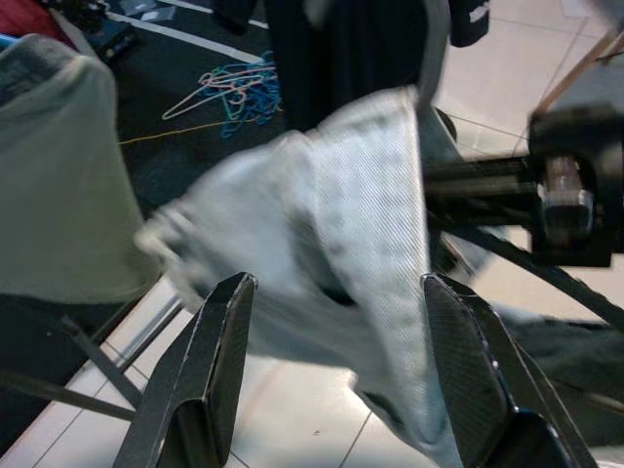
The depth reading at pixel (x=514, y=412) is 7 centimeters.
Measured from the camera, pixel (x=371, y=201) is 13 centimeters away.
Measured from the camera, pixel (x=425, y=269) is 11 centimeters away.
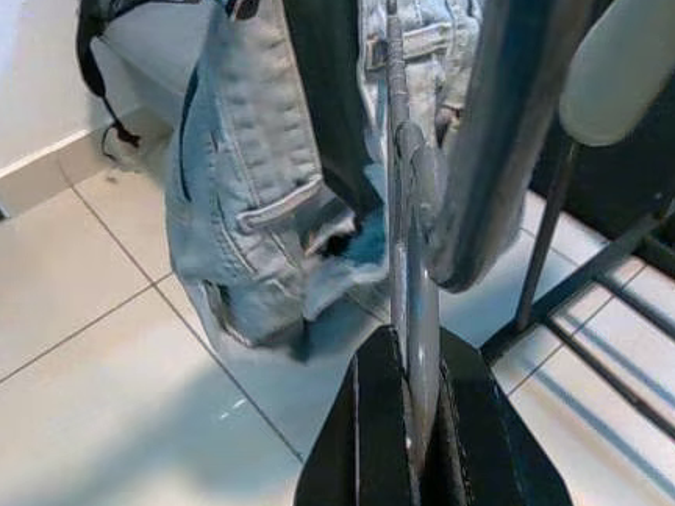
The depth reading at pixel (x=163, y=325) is 107 centimeters.
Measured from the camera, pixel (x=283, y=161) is 39 centimeters away.
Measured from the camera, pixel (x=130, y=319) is 108 centimeters away.
